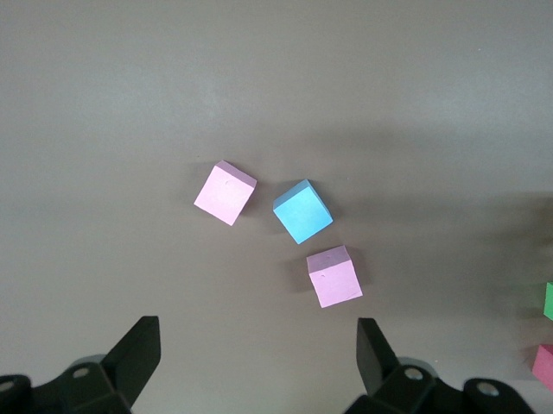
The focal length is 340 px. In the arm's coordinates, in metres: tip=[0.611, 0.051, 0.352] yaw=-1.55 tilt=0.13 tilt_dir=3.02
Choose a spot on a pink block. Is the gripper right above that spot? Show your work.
Pink block: at (331, 269)
Where the gripper would land: (275, 208)
Gap right in the picture ≈ 0.078 m
Gap up in the picture ≈ -0.091 m
Picture right, in the arm's axes = (cos(yaw), sin(yaw)) = (cos(-1.55), sin(-1.55)) = (0.021, -1.000)
Picture up, in the arm's axes = (-sin(yaw), cos(yaw)) = (1.000, 0.021)
Move = gap right * picture right + gap up * picture up = 0.078 * (0.021, -1.000) + (-0.091) * (1.000, 0.021) = (-0.089, -0.080) m
Target = tip + move = (0.611, 0.051) + (-0.089, -0.080) = (0.522, -0.029) m
Length of the move = sqrt((-0.089)^2 + (-0.080)^2) = 0.120 m
Lined up (within 0.02 m)? 0.120 >= 0.02, so no
